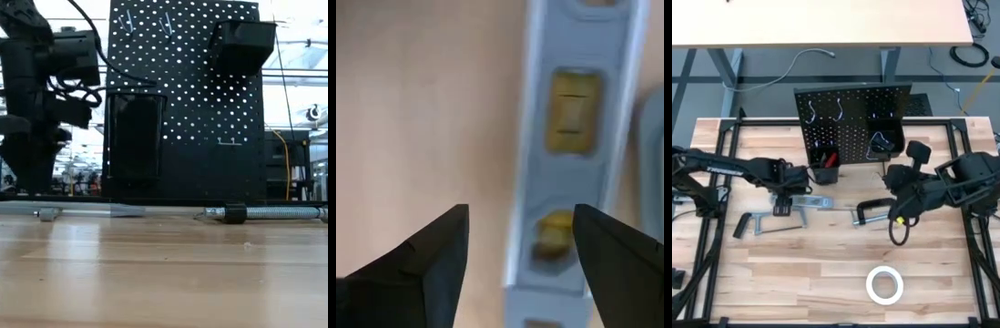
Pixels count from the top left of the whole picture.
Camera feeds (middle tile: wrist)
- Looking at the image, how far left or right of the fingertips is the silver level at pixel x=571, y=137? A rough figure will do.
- 2 centimeters right, more or less.
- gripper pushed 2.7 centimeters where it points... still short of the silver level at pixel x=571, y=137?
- no
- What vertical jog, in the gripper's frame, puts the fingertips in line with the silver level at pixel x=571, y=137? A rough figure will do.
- I'd say 3 centimeters up.
